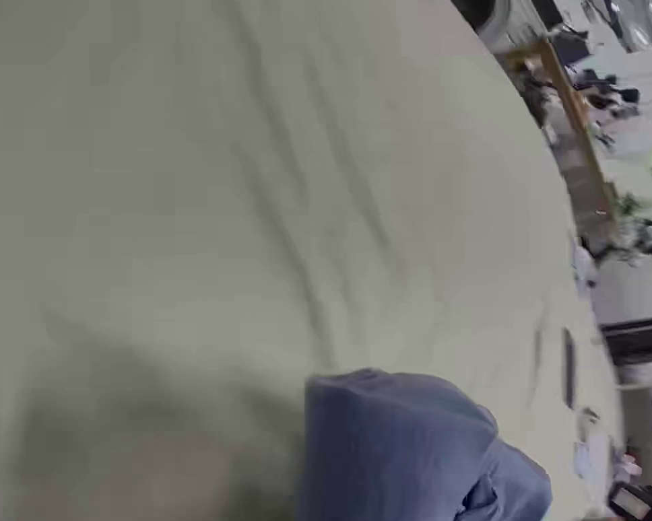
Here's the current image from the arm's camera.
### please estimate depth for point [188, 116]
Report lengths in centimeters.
19.2

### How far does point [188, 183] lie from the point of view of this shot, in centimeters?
18.4

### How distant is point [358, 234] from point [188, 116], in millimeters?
143

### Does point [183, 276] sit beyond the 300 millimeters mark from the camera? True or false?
False

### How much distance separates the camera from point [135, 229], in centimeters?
16.5

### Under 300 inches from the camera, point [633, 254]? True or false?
True

